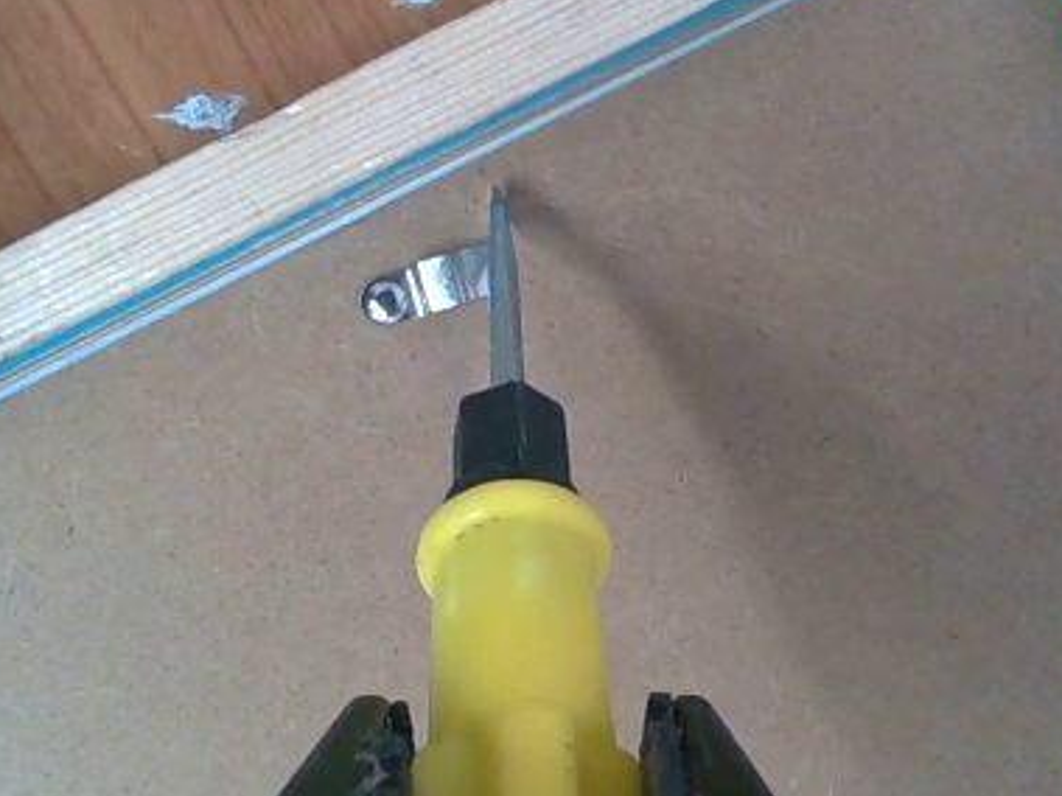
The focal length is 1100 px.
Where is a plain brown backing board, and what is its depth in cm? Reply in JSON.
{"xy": [931, 466], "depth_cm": 16.9}
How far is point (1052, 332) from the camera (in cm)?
16.9
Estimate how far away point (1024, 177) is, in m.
0.169
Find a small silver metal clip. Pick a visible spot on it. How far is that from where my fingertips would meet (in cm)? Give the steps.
Where the fingertips would meet: at (526, 738), depth ≈ 9.6 cm
Small silver metal clip: at (449, 278), depth ≈ 16.4 cm
Ahead = object depth − fingertip depth = 16.4 − 9.6 = 6.8 cm
Right of the fingertips ≈ -1.0 cm
Down from the fingertips ≈ -4.5 cm
Straight-line distance = √(ahead² + right² + down²) = √(6.8² + (-1.0)² + (-4.5)²) = 8.2 cm
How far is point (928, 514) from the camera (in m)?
0.169
